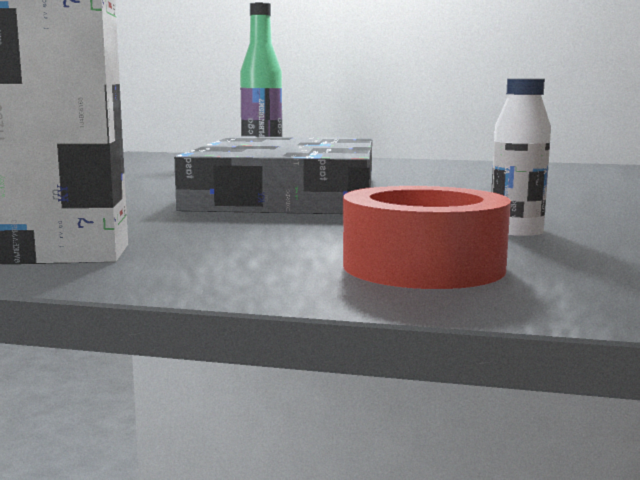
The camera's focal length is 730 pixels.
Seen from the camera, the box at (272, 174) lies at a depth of 0.692 m.
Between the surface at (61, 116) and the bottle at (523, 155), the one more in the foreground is the surface at (61, 116).
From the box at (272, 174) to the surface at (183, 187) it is 0.088 m.
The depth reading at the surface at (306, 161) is 0.687 m.
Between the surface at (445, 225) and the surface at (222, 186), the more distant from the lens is the surface at (222, 186).
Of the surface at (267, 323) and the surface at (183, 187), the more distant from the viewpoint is the surface at (183, 187).
